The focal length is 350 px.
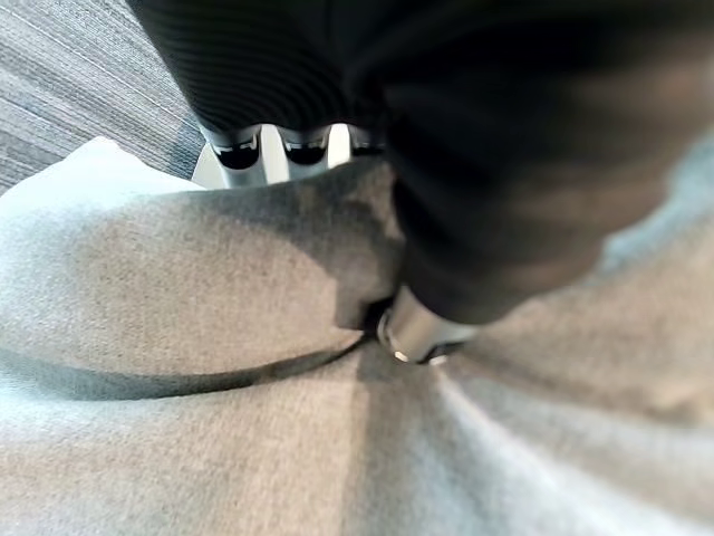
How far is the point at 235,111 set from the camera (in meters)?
0.083

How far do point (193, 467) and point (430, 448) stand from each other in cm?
6.0

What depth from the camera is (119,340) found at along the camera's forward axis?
0.083m

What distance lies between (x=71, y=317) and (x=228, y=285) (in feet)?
0.126

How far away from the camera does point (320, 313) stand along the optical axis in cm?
9.2

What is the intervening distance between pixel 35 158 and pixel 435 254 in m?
0.673

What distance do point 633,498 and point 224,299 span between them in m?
0.131

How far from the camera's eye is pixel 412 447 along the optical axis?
98mm

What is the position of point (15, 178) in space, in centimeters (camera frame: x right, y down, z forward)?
(-49.2, -15.5, 48.8)

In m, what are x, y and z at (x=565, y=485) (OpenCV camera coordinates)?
(0.057, 0.056, 0.099)

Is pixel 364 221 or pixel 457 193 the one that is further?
pixel 364 221

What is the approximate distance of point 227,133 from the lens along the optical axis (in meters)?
0.090

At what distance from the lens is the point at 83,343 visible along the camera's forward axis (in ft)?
0.273

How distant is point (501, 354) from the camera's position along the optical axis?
106 mm

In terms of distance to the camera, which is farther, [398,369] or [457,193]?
[398,369]

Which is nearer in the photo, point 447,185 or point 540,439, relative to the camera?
point 447,185

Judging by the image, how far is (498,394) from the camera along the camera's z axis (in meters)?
0.106
